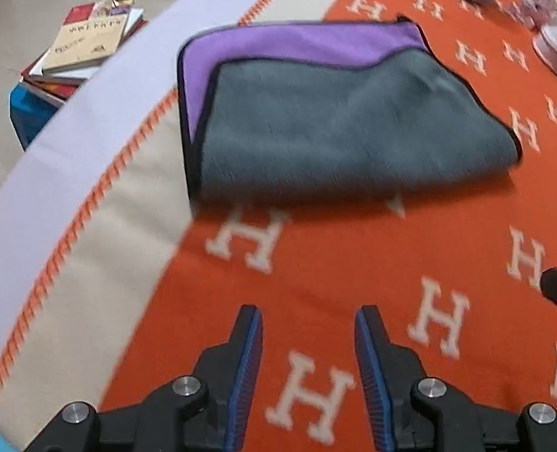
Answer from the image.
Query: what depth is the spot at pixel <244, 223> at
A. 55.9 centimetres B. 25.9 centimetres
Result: B
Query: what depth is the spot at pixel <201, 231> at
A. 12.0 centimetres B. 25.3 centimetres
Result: B
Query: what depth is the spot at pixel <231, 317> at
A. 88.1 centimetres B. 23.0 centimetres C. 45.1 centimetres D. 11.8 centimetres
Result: B
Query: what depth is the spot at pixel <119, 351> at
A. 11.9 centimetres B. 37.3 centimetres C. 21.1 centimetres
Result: C
